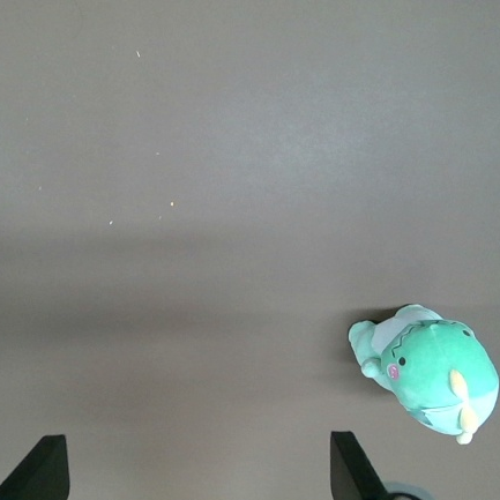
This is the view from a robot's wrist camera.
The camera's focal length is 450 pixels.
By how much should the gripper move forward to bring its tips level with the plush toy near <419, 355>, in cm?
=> 25.7
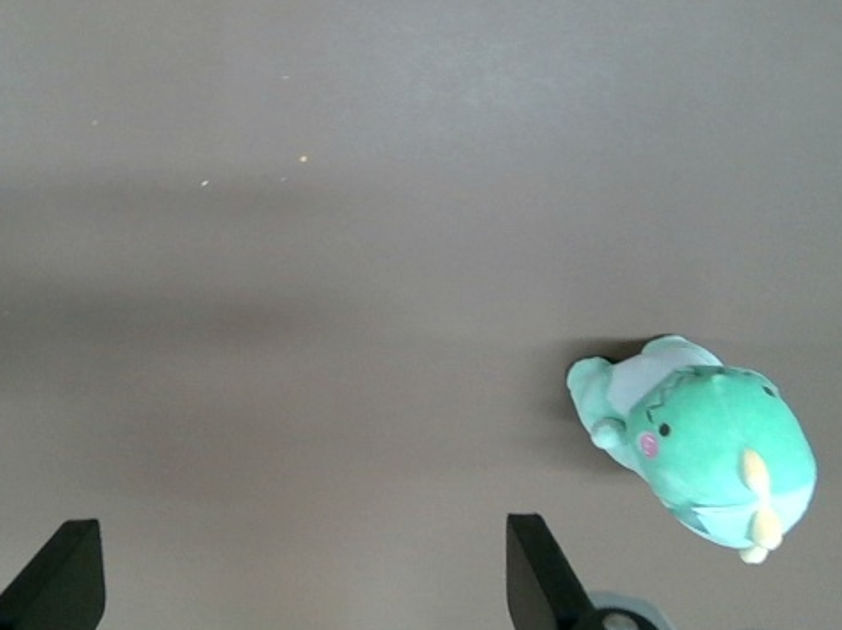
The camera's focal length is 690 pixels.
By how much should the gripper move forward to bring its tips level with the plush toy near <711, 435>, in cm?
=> 23.6
